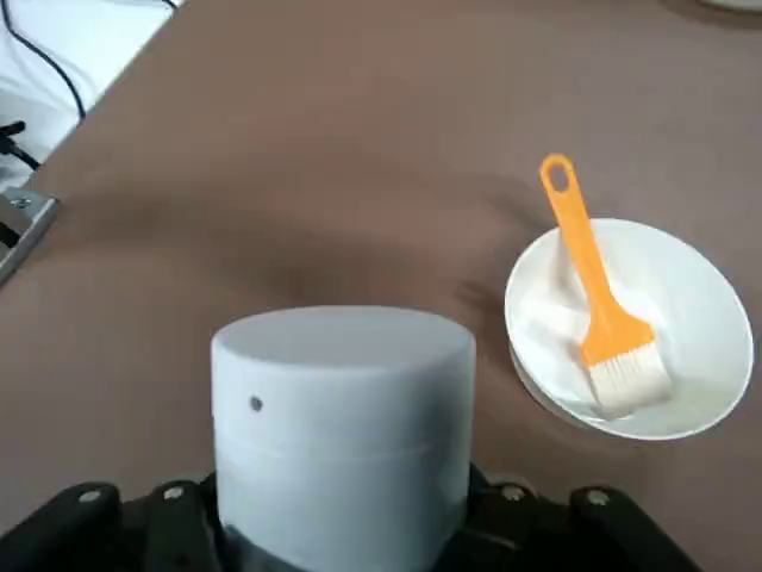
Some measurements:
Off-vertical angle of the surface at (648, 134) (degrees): 90
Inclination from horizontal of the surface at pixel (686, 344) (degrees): 64
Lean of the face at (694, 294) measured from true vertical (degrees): 47
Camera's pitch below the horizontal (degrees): 62
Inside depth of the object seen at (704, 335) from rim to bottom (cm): 3.6
